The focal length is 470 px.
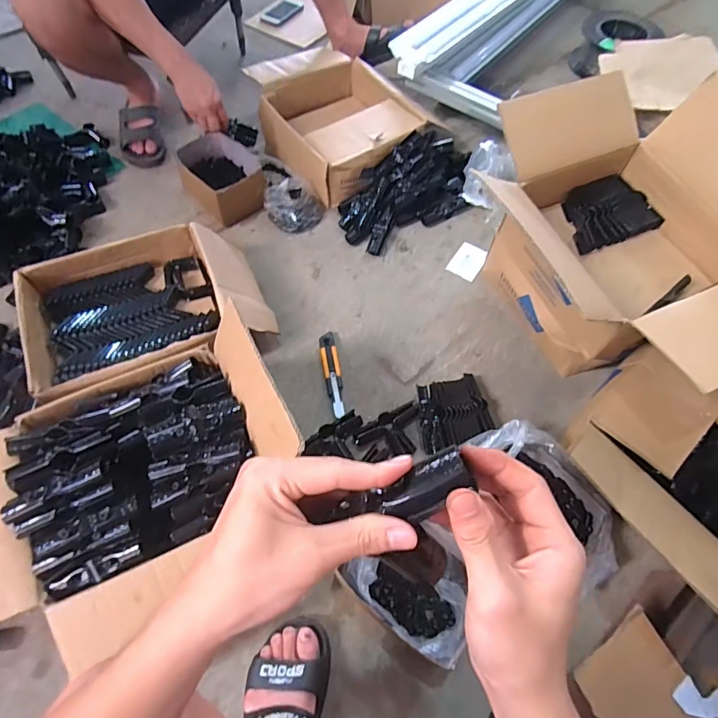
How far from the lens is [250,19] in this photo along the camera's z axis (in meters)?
1.507

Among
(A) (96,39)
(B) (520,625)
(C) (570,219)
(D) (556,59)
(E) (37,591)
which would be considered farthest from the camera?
(D) (556,59)

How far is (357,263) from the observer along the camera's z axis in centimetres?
105.6

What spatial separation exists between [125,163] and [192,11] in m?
0.414

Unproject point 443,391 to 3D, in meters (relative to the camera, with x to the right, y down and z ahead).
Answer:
(0.157, 0.060, 0.863)

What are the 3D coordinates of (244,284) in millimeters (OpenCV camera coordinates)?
(-223, -145, 905)

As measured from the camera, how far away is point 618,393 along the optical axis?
767 mm

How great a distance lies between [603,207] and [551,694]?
33.20 inches

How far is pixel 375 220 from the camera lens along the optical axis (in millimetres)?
1071

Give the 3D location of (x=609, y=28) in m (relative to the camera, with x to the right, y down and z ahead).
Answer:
(0.723, -0.955, 1.343)

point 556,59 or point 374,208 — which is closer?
point 374,208

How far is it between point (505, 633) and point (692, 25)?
6.644 ft

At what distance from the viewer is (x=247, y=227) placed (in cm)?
110.4

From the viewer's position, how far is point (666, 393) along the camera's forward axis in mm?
753

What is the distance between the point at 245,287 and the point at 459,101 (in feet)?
2.413

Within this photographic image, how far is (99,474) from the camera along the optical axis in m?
0.621

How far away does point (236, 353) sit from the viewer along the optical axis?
2.266ft

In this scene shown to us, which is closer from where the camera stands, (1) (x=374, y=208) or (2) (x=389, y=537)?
(2) (x=389, y=537)

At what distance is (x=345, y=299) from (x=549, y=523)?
77.8cm

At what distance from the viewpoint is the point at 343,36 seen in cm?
130.0

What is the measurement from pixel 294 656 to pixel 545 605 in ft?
1.759

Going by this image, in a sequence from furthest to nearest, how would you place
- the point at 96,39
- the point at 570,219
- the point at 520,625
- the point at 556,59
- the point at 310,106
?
1. the point at 556,59
2. the point at 310,106
3. the point at 96,39
4. the point at 570,219
5. the point at 520,625

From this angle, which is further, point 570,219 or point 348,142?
point 348,142
